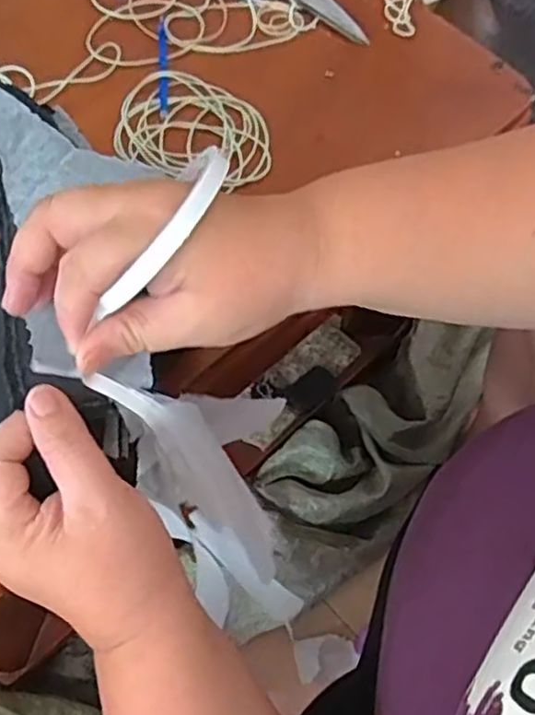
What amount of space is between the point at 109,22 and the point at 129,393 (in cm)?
38.0

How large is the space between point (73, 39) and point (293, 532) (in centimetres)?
47.6

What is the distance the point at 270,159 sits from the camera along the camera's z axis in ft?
1.65

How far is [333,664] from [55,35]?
2.126 feet

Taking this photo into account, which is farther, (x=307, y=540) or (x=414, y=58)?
(x=307, y=540)

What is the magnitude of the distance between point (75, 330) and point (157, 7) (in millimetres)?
388

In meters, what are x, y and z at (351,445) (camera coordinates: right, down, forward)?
(0.090, 0.103, 0.779)

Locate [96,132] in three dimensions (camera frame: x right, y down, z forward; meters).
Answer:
(-0.126, -0.160, 0.507)

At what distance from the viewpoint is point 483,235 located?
0.30 meters

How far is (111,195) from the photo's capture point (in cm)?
28.8

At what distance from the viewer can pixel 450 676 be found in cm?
26.9

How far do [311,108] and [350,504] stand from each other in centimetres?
37.3

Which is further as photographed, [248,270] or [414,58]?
[414,58]

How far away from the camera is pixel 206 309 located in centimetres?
28.8

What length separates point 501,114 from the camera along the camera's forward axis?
54.7 cm

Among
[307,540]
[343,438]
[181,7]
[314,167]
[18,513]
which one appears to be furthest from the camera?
[343,438]

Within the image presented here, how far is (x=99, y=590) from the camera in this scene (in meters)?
0.27

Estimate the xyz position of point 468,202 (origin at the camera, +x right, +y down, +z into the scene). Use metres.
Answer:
(0.081, -0.062, 0.300)

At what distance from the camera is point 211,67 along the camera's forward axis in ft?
1.77

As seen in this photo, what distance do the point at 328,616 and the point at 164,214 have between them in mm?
610

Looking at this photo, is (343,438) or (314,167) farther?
(343,438)

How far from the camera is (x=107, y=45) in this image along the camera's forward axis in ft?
1.79

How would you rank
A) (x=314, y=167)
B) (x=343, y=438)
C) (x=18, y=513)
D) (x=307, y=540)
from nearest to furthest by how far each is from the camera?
(x=18, y=513), (x=314, y=167), (x=307, y=540), (x=343, y=438)
